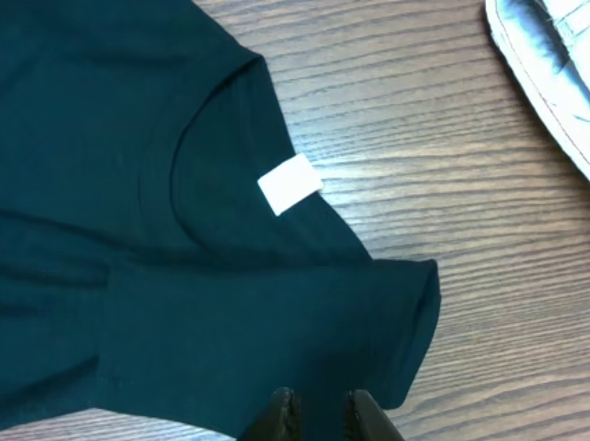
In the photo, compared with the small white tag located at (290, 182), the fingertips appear lower.
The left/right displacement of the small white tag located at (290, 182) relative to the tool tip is 0.020 m to the left.
